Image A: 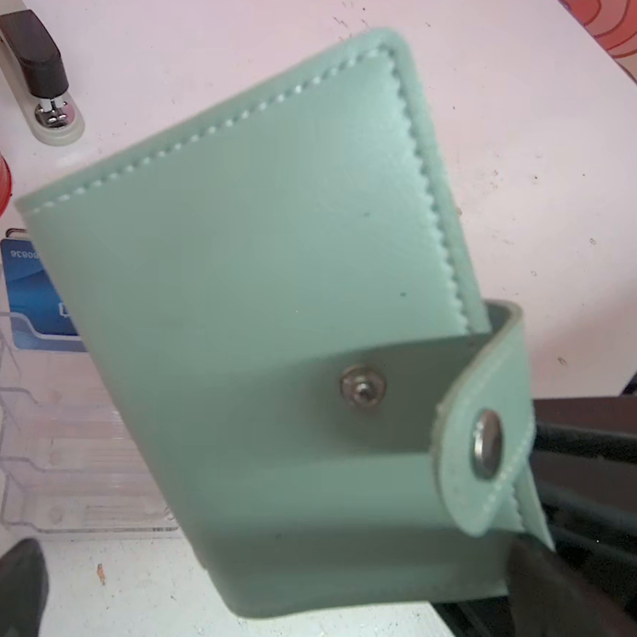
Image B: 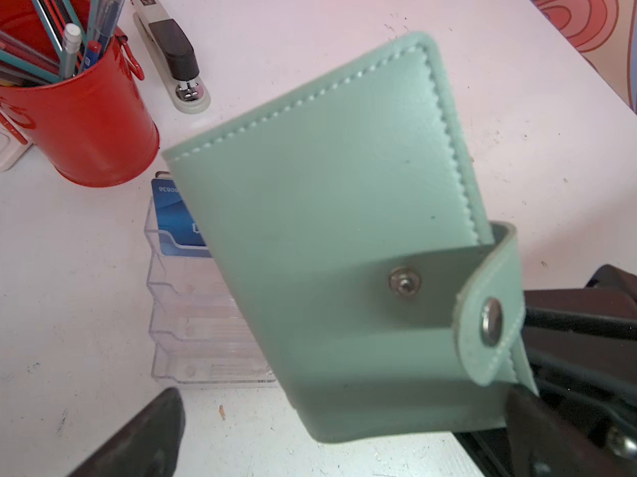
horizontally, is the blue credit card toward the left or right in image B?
left

